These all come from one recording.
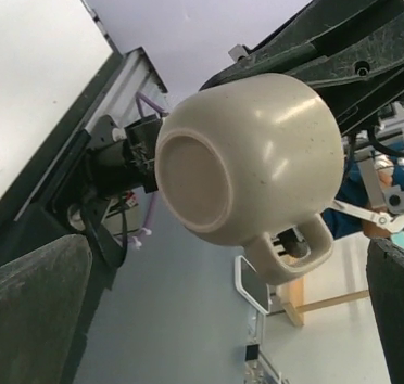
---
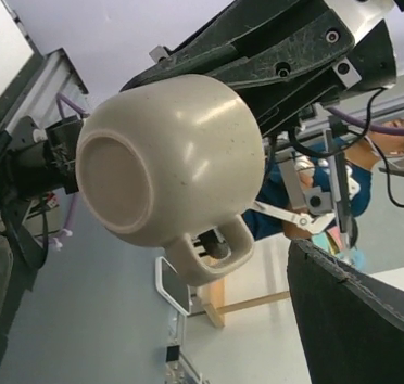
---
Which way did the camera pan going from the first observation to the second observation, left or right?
Right.
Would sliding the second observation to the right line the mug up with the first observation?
Yes.
